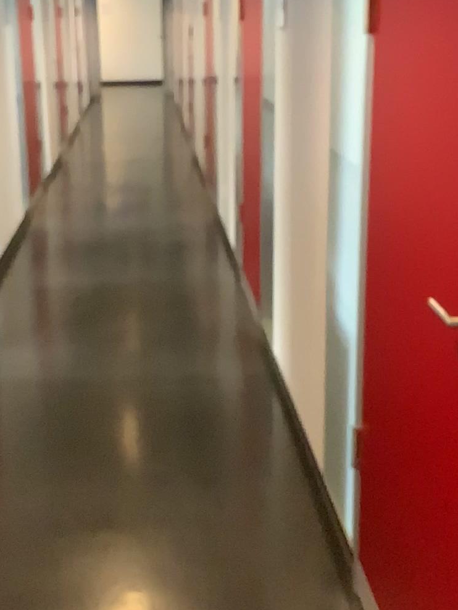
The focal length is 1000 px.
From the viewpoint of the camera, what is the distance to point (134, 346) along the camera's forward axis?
4808 mm

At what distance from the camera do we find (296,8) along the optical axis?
332cm

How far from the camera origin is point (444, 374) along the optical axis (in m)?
1.92

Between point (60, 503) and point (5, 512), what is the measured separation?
0.18 meters

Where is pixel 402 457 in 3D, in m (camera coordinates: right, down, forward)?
(0.39, 0.34, 2.26)

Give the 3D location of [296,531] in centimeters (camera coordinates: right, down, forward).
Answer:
(21, 70, 313)

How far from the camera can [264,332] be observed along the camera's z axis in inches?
191

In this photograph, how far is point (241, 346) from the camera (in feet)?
15.8

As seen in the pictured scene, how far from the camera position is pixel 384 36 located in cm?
229

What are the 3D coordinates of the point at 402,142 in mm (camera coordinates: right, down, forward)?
(376, -352, 2184)

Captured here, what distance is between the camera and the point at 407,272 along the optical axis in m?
2.18

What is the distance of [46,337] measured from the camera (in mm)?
4950

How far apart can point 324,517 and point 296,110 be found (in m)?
1.36

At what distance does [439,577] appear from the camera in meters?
2.03
